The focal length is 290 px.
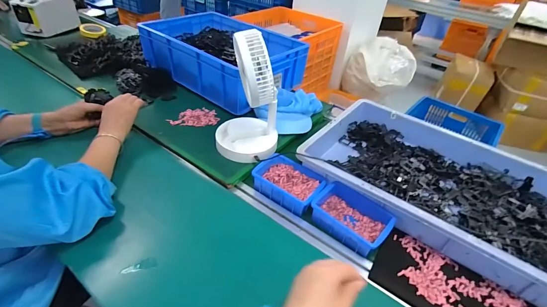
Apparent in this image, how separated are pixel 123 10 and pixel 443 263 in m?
2.767

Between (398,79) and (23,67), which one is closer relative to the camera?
(23,67)

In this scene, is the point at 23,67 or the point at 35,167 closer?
the point at 35,167

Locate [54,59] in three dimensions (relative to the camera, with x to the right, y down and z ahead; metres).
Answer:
(-0.822, -0.352, 1.071)

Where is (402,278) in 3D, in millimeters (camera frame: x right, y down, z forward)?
(228, 221, 504)

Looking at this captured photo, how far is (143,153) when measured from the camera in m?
0.696

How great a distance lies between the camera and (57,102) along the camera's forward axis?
1279 mm

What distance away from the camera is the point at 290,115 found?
0.792 metres

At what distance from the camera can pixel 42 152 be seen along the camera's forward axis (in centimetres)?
70.2

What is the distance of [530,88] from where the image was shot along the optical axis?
1.881 meters

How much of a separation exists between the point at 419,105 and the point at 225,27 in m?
1.394

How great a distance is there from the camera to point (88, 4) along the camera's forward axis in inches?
86.41

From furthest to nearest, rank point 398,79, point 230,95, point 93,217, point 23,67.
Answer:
1. point 398,79
2. point 23,67
3. point 230,95
4. point 93,217

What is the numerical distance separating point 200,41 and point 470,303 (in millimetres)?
1037

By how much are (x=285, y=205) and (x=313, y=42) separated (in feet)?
3.293

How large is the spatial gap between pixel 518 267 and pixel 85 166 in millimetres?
764

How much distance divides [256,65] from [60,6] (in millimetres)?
1083

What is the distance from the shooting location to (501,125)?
1.566 meters

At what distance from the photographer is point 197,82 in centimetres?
87.7

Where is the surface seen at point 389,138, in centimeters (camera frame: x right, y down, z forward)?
(31.9, -4.2, 78.3)

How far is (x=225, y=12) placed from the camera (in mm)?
1782

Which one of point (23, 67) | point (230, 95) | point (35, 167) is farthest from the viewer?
point (23, 67)

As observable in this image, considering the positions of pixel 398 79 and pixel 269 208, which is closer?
pixel 269 208
